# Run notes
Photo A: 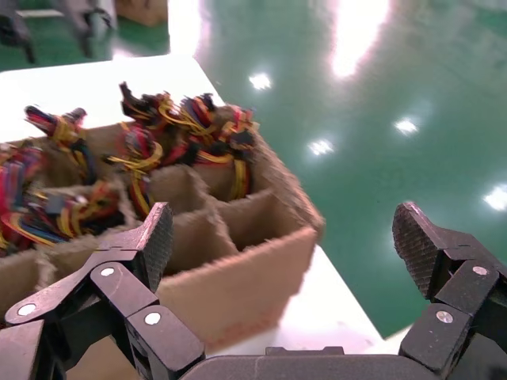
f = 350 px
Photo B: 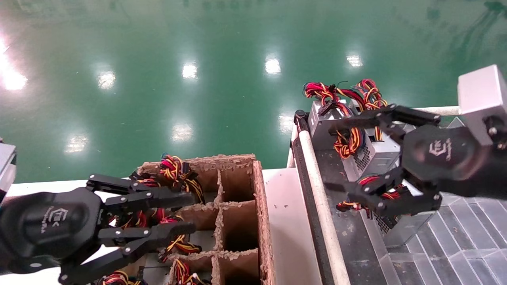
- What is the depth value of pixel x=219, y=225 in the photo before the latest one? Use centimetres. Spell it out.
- Forty centimetres.
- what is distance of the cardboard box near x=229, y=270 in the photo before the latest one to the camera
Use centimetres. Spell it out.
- Thirty-five centimetres.
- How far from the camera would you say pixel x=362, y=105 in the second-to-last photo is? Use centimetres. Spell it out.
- Two hundred twenty-nine centimetres.
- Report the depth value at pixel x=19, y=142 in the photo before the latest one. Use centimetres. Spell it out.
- Forty-two centimetres.
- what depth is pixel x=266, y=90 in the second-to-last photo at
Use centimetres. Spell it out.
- Two hundred thirty centimetres.
